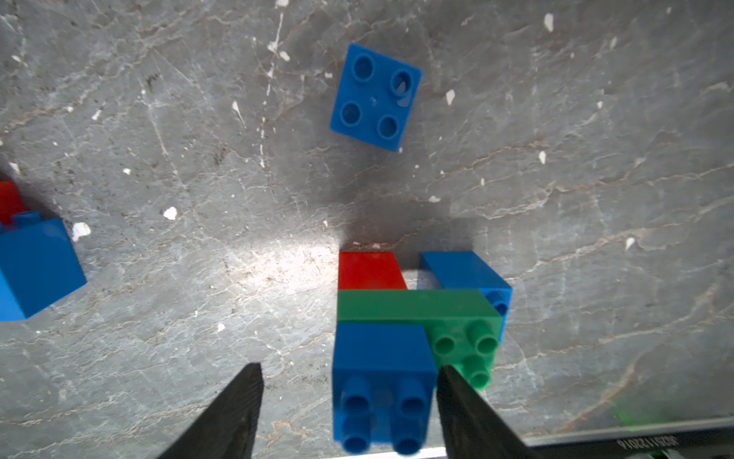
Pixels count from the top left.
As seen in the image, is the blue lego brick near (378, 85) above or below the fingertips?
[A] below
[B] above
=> [B] above
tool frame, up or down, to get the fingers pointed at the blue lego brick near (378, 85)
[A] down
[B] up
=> [B] up
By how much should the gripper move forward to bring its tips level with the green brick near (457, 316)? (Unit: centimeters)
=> 0.9 cm.
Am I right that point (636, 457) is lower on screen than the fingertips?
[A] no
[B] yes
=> [B] yes
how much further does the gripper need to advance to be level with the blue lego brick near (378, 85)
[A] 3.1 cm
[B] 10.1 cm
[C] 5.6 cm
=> [C] 5.6 cm
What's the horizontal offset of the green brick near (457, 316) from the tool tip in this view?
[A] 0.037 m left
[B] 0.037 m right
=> [B] 0.037 m right
